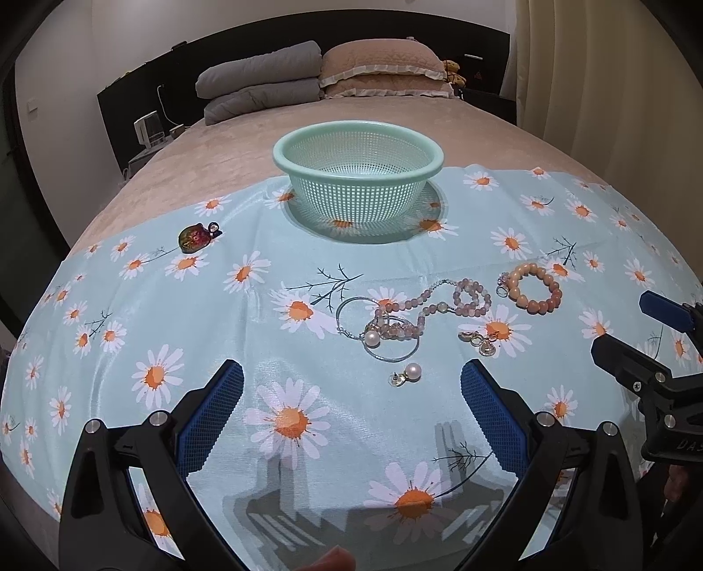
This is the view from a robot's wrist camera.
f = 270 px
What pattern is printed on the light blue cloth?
White daisies with orange centres
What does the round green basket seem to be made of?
Plastic
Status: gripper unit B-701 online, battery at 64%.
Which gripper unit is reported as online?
B-701
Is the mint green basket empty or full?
The basket looks empty.
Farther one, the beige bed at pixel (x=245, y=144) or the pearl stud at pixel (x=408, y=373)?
That's the beige bed.
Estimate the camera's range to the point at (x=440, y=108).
834 mm.
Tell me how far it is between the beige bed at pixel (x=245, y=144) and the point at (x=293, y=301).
Looks like 568 mm.
